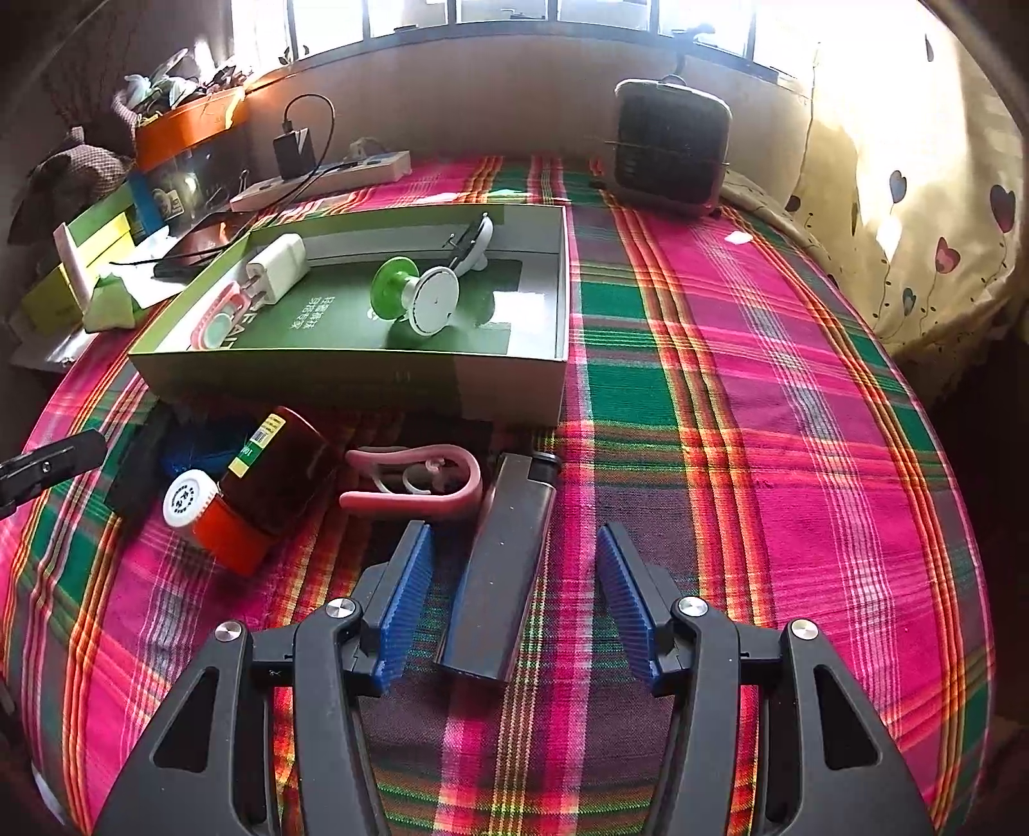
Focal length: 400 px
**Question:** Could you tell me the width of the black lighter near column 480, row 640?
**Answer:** 0.020 metres

